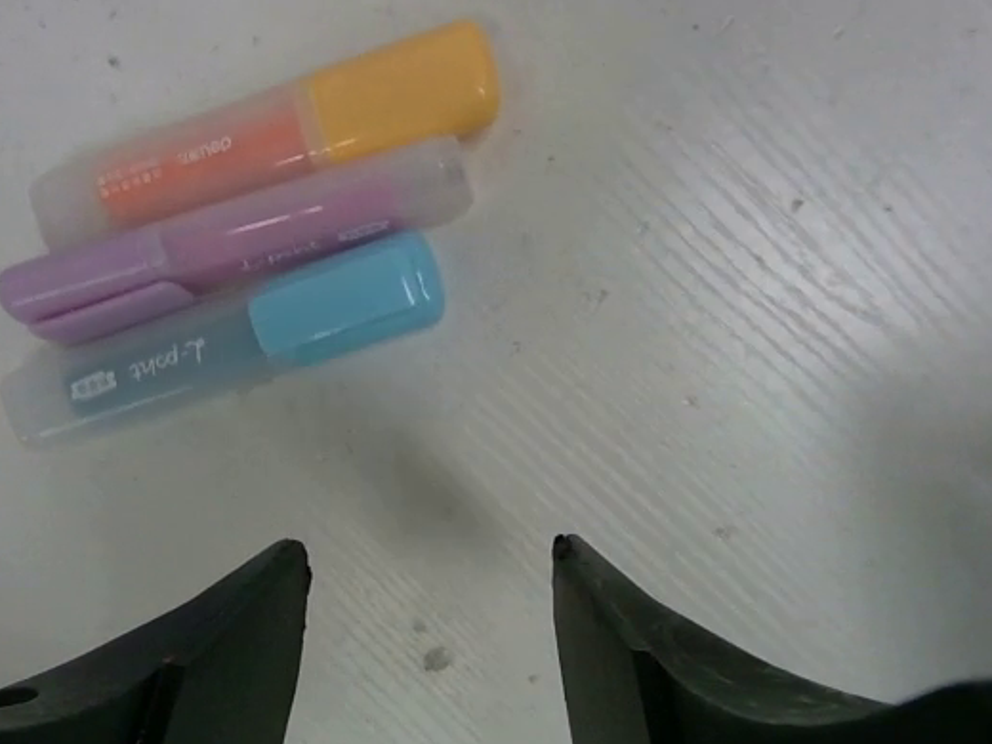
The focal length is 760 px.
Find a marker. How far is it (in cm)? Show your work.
Position in the image: (378, 292)
Endpoints: (210, 305), (236, 385)
Apparent span = sqrt((236 - 210)^2 + (385 - 305)^2) = 84 px
Physical span: about 2.0 cm
Depth = focal length * physical span / apparent span = 760 * 2.0 / 84 = 18.1 cm
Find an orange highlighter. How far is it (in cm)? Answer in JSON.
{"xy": [424, 86], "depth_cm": 16.7}
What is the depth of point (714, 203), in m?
0.178
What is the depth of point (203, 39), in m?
0.183
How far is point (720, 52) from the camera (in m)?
0.173
